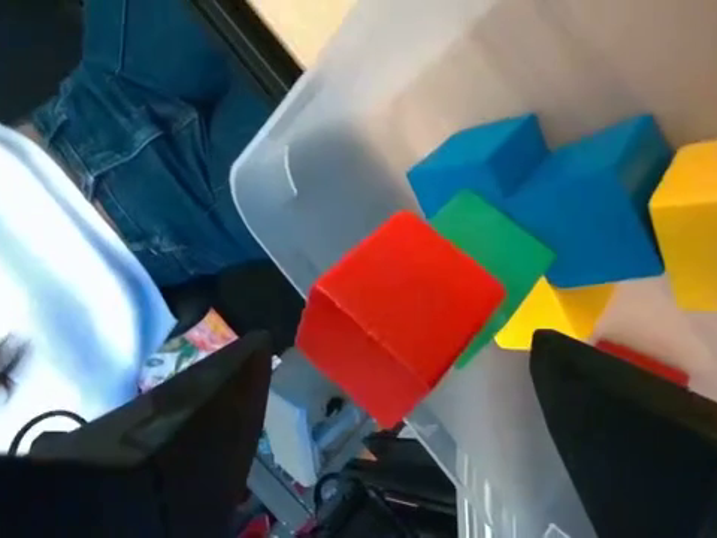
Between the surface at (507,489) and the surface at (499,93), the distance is 6 in.
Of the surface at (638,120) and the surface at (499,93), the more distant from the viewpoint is the surface at (499,93).
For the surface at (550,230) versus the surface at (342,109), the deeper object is the surface at (342,109).
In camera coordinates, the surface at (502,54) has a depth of 5 in.
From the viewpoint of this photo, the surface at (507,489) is 7 in away.
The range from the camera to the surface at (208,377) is 3 in.
